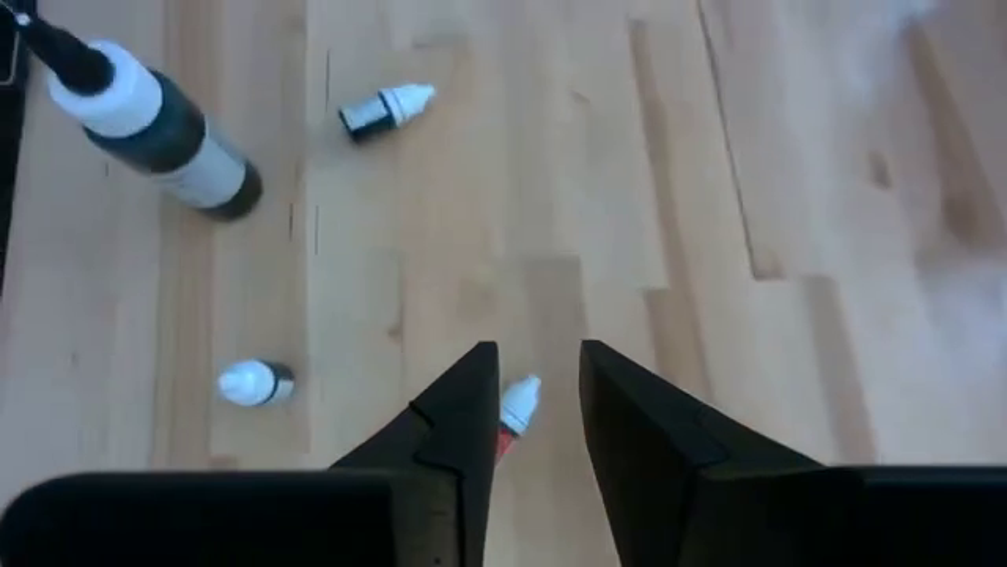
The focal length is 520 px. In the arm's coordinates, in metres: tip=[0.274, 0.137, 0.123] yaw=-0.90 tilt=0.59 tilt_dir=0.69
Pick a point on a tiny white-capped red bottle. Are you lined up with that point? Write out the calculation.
Tiny white-capped red bottle: pixel (516, 403)
Spot straight below the gripper: (528, 388)
Error right in the picture ≈ -0.005 m
Error up in the picture ≈ -0.006 m
Picture right, in the arm's axes = (cos(yaw), sin(yaw)) = (cos(-0.90), sin(-0.90)) = (0.622, -0.783)
Picture up, in the arm's axes = (-sin(yaw), cos(yaw)) = (0.783, 0.622)
Move = error right · picture right + error up · picture up = -0.005 · (0.622, -0.783) + (-0.006) · (0.783, 0.622) = (-0.008, 0.000) m
Goal = tip + move = (0.274, 0.137) + (-0.008, 0.000) = (0.266, 0.137) m
Distance to move = √((-0.008)² + 0.000²) = 0.008 m
Lined up (within 0.02 m)? 0.008 < 0.02, so yes
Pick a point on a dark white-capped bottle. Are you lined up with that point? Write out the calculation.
Dark white-capped bottle: pixel (158, 117)
Spot straight below the gripper: (528, 388)
Error right in the picture ≈ -0.129 m
Error up in the picture ≈ 0.088 m
Picture right, in the arm's axes = (cos(yaw), sin(yaw)) = (cos(-0.90), sin(-0.90)) = (0.622, -0.783)
Picture up, in the arm's axes = (-sin(yaw), cos(yaw)) = (0.783, 0.622)
Move = error right · picture right + error up · picture up = -0.129 · (0.622, -0.783) + 0.088 · (0.783, 0.622) = (-0.011, 0.156) m
Goal = tip + move = (0.274, 0.137) + (-0.011, 0.156) = (0.263, 0.293) m
Distance to move = √((-0.011)² + 0.156²) = 0.156 m
Lined up (within 0.02 m)? 0.156 ≥ 0.02, so no
